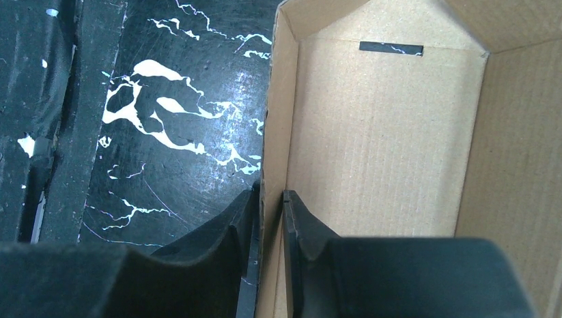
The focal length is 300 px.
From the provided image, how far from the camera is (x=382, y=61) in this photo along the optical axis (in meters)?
0.14

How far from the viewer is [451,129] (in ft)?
0.47

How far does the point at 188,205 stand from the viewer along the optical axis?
0.16m

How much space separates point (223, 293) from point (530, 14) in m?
0.15

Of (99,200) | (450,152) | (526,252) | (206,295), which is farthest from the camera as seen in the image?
(99,200)

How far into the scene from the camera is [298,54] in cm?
14.3

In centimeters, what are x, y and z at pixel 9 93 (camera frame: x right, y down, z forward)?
(-15.2, -3.6, 16.4)

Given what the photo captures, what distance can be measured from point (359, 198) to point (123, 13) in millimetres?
160

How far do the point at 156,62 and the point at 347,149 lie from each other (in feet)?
0.35

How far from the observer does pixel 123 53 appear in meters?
0.15

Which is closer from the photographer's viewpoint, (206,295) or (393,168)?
(206,295)

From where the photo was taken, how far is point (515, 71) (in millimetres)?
125

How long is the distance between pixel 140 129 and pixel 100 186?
0.04m

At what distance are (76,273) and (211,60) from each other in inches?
5.28

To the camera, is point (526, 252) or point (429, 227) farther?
point (429, 227)

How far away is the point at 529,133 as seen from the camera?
11.8 cm

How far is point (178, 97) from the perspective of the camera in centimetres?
15.3

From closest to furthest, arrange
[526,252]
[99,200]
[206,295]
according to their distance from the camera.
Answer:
1. [206,295]
2. [526,252]
3. [99,200]

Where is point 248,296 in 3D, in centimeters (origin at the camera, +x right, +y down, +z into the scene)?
(-1.8, 7.7, 16.5)

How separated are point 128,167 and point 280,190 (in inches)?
3.36

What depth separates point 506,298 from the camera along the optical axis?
0.097 ft

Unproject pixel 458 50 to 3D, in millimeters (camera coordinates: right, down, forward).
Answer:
(83, -51, 137)
